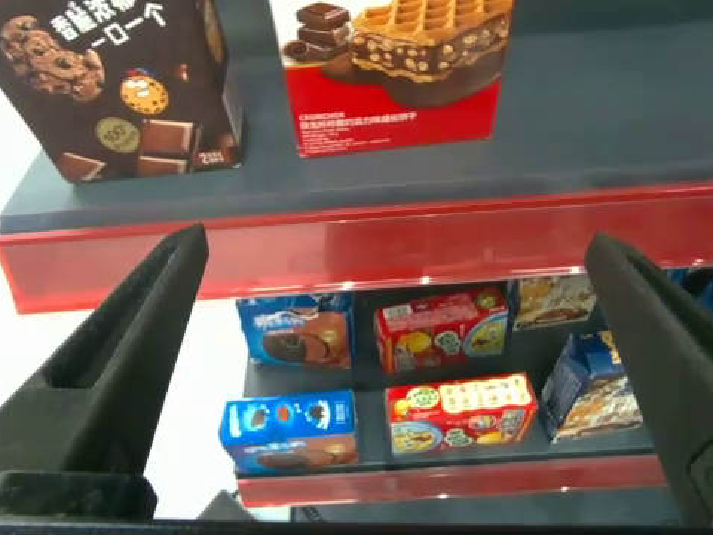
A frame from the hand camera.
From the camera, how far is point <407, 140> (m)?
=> Approximately 0.245 m.
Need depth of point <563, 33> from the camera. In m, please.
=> Somewhere near 0.312 m.
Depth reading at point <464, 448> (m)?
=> The depth is 0.526 m.
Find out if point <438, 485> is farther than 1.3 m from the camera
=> no
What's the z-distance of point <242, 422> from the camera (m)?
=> Close to 0.473 m.
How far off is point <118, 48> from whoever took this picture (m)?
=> 0.194 m or so.
